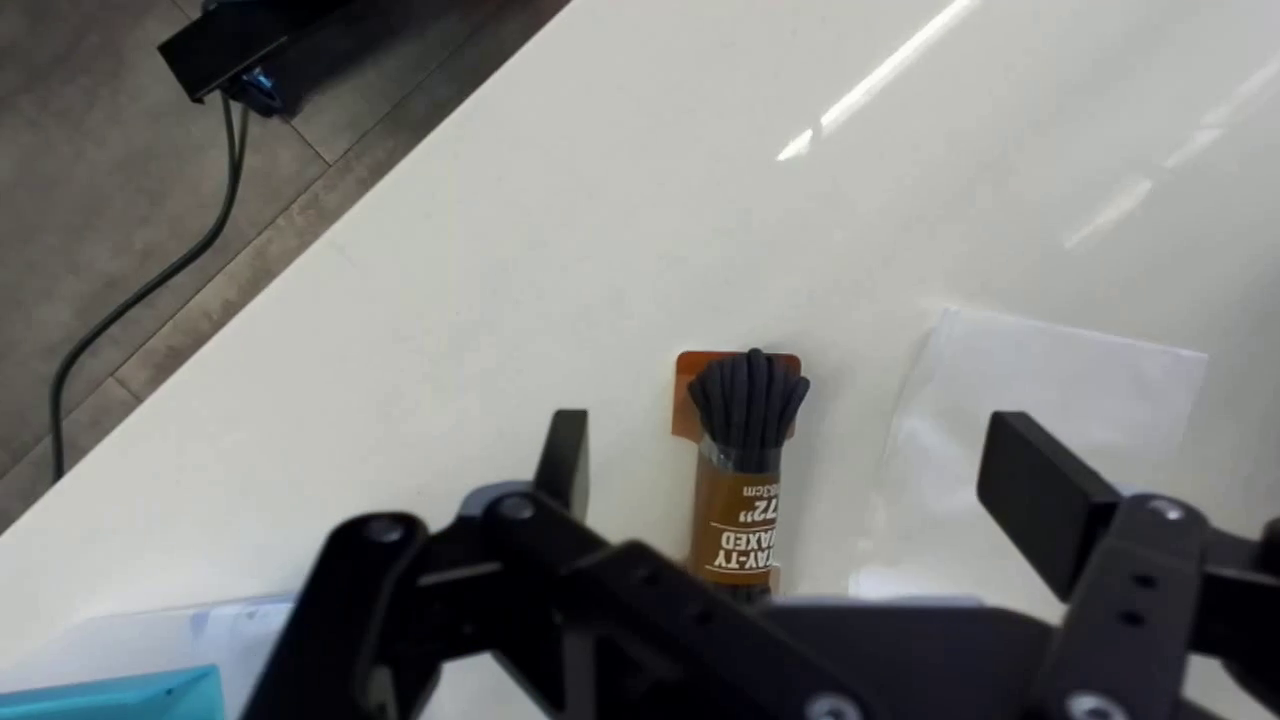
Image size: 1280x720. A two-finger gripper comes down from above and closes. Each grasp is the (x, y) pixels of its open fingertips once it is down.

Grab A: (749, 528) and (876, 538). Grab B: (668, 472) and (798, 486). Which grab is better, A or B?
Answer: B

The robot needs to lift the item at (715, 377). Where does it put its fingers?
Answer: [[669, 451], [803, 469]]

